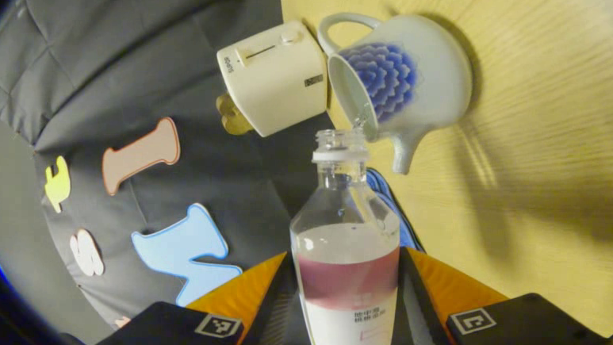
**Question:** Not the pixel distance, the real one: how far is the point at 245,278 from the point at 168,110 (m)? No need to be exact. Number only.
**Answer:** 0.67

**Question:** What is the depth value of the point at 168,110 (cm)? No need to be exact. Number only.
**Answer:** 62

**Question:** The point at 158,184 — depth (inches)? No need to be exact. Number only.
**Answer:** 24

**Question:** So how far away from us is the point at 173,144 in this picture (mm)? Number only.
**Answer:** 617

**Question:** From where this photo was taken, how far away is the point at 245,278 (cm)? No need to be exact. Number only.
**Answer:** 12

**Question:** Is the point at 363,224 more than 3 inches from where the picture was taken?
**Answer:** yes

